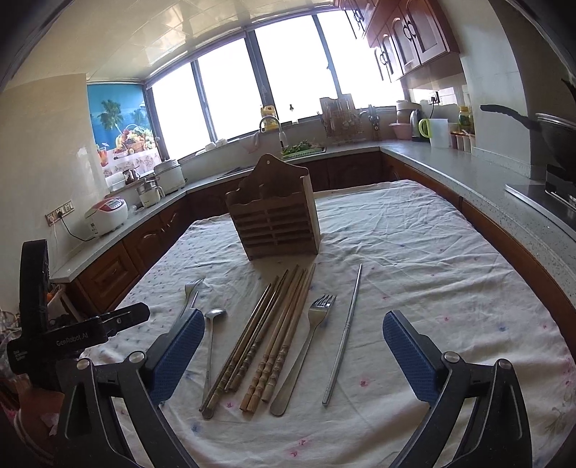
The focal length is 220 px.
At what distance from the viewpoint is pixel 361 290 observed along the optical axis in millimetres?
285

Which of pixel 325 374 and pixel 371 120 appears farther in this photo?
pixel 371 120

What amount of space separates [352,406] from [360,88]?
2.196 meters

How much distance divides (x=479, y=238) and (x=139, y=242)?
57.36 inches

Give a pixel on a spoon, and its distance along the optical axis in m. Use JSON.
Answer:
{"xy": [212, 335], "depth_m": 0.273}

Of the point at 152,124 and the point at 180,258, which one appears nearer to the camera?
the point at 180,258

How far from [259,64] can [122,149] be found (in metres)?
1.541

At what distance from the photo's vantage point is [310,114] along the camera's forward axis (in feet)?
5.772

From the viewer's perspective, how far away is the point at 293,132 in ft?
5.574

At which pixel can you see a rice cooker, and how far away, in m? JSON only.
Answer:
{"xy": [108, 216], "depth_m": 1.006}

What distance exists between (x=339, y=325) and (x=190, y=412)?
0.655 ft

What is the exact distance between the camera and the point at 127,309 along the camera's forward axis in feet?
0.495

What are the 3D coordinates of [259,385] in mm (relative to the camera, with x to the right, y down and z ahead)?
(-33, 139, 191)

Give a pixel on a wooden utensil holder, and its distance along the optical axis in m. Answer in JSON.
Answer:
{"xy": [275, 220], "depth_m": 0.380}

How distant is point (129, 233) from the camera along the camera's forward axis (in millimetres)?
1008

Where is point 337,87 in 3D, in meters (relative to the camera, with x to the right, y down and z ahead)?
(0.406, -1.447, 1.598)

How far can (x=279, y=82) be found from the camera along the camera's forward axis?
1658mm

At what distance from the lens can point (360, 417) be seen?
0.465 feet

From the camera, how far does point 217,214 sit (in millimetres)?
1594

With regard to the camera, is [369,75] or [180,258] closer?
[180,258]
